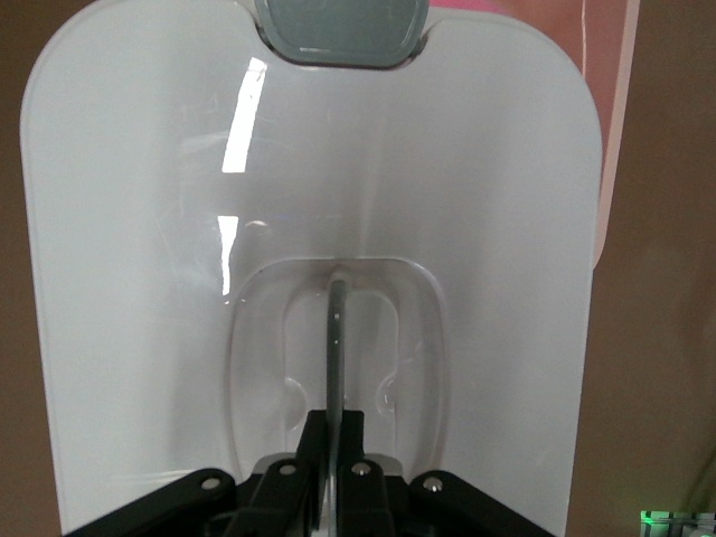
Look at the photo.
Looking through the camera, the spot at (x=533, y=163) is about 17.8 cm away.
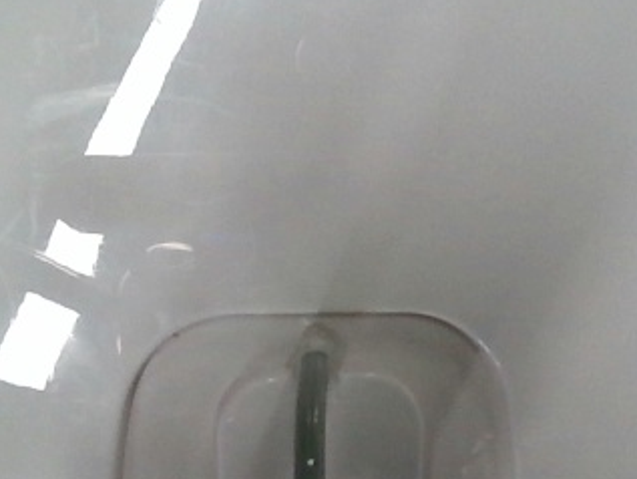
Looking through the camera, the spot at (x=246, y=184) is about 16.5 cm away.
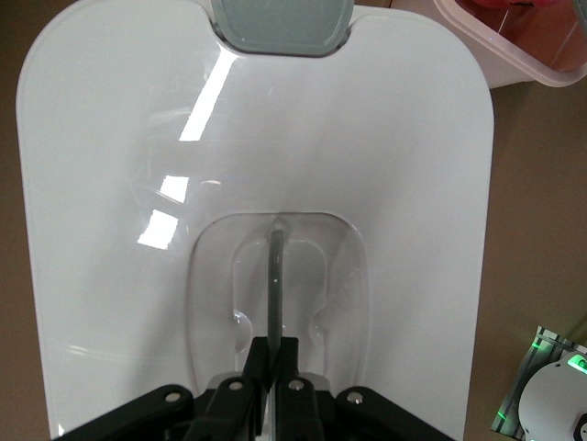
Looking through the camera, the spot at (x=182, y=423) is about 10.6 cm away.
